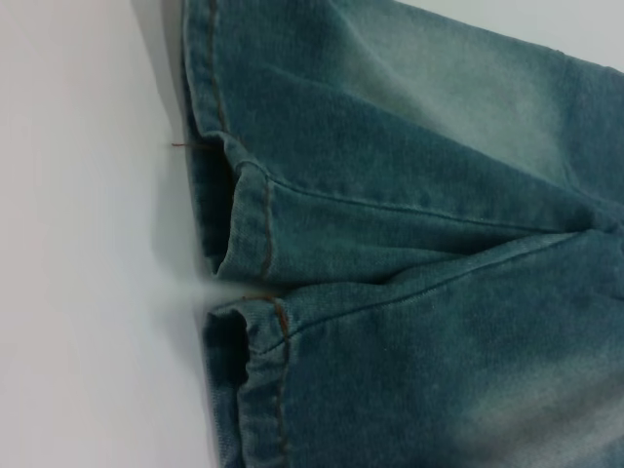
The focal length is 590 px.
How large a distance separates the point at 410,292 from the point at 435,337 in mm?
28

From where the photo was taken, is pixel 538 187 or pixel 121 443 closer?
pixel 121 443

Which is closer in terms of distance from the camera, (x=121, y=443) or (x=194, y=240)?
(x=121, y=443)

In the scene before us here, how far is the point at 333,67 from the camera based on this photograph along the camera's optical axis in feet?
1.02

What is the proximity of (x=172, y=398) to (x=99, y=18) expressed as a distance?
0.16 meters

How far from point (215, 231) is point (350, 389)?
0.285 feet

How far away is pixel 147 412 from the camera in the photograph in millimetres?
210

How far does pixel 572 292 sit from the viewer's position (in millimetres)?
331

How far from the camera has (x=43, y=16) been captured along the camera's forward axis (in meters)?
0.24

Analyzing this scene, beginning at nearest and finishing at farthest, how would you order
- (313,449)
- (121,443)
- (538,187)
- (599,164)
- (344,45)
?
(121,443), (313,449), (344,45), (538,187), (599,164)

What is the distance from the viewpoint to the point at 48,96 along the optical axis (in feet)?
0.76

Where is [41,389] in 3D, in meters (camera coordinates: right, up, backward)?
(-0.086, -0.050, -0.196)

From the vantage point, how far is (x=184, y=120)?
0.849 ft

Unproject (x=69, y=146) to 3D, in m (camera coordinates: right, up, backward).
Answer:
(-0.090, 0.034, -0.228)

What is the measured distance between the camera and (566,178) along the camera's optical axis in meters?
0.39

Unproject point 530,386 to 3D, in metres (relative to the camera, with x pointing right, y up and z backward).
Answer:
(0.113, -0.075, -0.302)

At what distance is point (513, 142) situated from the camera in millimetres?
373

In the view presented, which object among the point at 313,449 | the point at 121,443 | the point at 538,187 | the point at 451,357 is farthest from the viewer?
the point at 538,187

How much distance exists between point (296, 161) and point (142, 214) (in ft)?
0.26

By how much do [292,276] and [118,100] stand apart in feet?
0.33

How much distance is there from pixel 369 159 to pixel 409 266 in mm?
63

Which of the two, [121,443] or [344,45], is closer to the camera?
[121,443]

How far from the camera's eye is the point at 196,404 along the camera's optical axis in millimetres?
220
